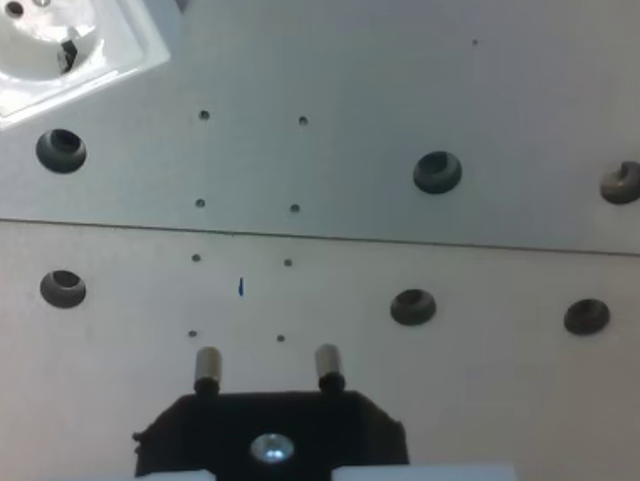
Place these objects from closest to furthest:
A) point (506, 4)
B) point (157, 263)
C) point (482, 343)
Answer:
point (506, 4) < point (157, 263) < point (482, 343)

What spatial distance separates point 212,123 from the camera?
357mm

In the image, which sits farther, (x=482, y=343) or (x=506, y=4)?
(x=482, y=343)

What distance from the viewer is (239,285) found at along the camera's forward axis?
39.1cm

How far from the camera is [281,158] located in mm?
366

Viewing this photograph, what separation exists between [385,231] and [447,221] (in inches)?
0.91

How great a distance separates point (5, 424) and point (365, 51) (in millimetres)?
214

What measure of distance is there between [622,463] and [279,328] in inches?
6.41

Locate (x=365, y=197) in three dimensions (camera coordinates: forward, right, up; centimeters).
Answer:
(37.6, 1.7, 1.6)

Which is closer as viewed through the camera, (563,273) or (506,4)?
(506,4)

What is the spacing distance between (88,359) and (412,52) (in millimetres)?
175

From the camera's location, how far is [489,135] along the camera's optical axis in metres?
0.367

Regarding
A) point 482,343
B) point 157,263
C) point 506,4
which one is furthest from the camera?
point 482,343

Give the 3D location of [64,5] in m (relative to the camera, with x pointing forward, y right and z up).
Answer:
(0.299, -0.076, 0.070)

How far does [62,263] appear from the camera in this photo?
0.382 m

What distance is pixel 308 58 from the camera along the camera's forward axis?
347 millimetres

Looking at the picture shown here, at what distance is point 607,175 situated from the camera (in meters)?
0.381

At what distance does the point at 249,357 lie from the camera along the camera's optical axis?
0.409 metres

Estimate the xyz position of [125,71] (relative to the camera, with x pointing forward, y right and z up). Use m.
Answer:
(0.294, -0.057, 0.049)

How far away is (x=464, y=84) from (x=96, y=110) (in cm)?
12.8

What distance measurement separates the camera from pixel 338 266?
0.391m

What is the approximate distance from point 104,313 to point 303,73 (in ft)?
0.408

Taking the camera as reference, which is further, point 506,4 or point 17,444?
point 17,444
